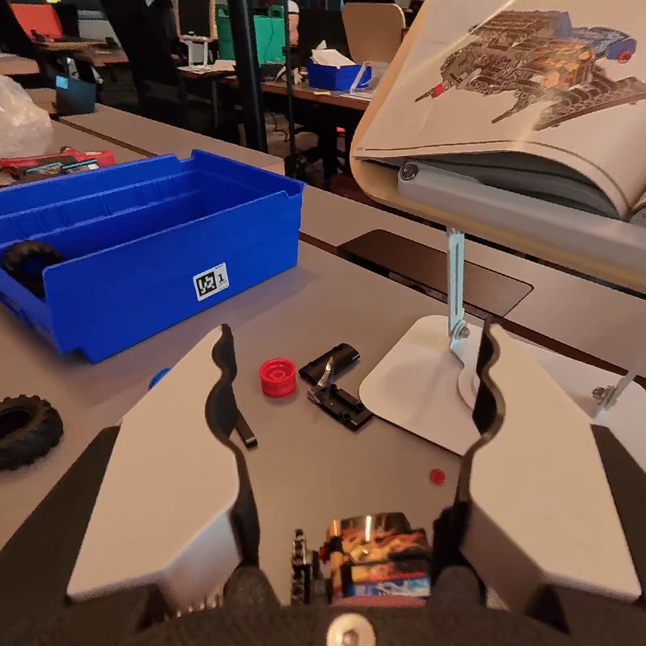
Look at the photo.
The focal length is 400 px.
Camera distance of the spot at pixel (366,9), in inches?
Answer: approximately 72.7 inches
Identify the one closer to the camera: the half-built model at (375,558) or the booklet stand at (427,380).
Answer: the half-built model
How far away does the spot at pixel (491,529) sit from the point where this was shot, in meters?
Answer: approximately 0.062 meters
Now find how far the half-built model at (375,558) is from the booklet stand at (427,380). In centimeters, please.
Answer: approximately 20.2 centimeters
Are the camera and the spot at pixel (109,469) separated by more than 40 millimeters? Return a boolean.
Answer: true
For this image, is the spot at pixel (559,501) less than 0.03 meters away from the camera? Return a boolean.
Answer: false
